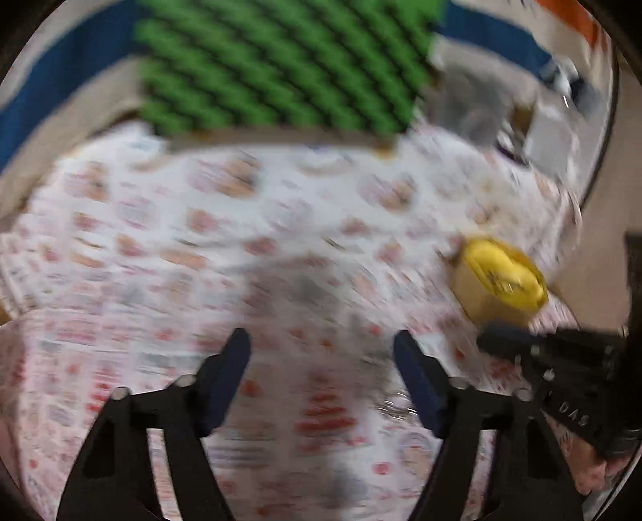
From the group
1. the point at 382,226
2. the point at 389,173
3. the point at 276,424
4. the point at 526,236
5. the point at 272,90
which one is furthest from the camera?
the point at 526,236

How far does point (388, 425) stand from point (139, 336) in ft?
0.666

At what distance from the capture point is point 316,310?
0.205m

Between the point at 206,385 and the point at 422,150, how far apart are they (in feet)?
0.668

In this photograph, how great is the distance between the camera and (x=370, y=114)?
0.124m

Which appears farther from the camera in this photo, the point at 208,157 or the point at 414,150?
the point at 414,150

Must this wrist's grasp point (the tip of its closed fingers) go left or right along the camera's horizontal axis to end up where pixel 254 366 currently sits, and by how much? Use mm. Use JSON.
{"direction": "left", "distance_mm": 46}

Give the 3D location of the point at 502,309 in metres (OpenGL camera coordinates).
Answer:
(0.176, -0.040, -0.186)

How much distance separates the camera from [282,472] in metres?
0.110

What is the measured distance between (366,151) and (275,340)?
0.156 m

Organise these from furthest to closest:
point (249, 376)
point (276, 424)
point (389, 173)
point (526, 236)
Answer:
point (526, 236), point (389, 173), point (249, 376), point (276, 424)

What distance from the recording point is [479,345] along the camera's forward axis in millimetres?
146

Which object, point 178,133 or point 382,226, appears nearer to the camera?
point 178,133

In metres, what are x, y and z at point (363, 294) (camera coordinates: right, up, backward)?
(0.040, -0.025, -0.224)

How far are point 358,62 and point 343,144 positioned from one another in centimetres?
6.3

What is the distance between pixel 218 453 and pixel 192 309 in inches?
4.62

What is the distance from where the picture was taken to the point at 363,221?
208mm

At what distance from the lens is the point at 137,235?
168 mm

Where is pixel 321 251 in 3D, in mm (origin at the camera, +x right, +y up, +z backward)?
(2, 15, -230)

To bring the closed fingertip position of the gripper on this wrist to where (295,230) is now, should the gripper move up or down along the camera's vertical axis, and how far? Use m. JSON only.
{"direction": "up", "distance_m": 0.066}

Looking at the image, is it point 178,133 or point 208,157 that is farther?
point 208,157

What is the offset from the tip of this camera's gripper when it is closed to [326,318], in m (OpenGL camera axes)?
(0.006, -0.007, -0.071)

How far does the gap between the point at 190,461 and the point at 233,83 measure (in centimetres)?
15.6

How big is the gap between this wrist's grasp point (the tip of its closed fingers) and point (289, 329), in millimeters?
64

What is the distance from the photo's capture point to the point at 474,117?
0.168 metres

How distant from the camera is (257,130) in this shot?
0.452ft

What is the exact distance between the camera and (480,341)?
5.70 inches
